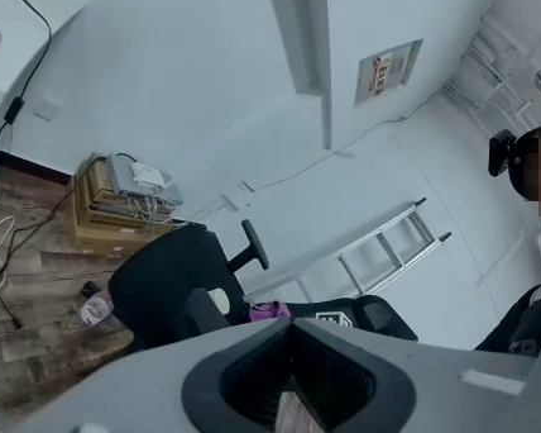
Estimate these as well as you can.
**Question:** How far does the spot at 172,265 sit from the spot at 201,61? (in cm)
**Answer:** 79.8 centimetres.

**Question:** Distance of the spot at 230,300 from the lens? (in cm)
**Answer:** 74.7 centimetres.

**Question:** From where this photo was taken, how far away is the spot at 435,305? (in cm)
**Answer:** 118.9 centimetres.

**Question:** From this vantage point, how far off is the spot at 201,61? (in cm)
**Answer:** 66.1 centimetres.

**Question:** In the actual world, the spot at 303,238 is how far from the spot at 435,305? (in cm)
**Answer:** 130.7 centimetres.

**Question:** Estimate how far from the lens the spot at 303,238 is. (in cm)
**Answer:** 159.2 centimetres.

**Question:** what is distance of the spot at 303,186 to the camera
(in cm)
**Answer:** 164.7 centimetres.

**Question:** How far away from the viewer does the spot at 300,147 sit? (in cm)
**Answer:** 149.1 centimetres.

